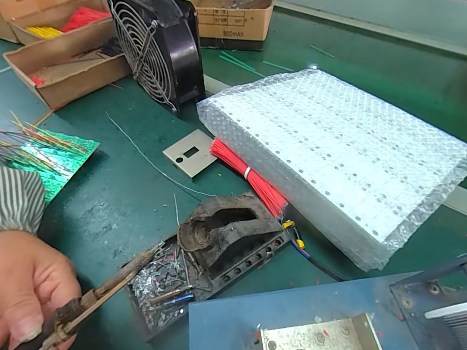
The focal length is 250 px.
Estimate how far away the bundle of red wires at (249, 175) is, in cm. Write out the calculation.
Endpoints: (212, 141), (284, 213)
True size ≈ 12.2 cm
Apparent size = √((284 - 212)² + (213 - 141)²) = 102 px
Distance = focal length × true size / apparent size = 250 × 12.2 / 102 = 29.9 cm
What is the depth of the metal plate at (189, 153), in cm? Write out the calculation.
Endpoints: (175, 165), (211, 138)
True size ≈ 6.3 cm
Apparent size = √((211 - 175)² + (165 - 138)²) = 45 px
Distance = focal length × true size / apparent size = 250 × 6.3 / 45 = 35.0 cm
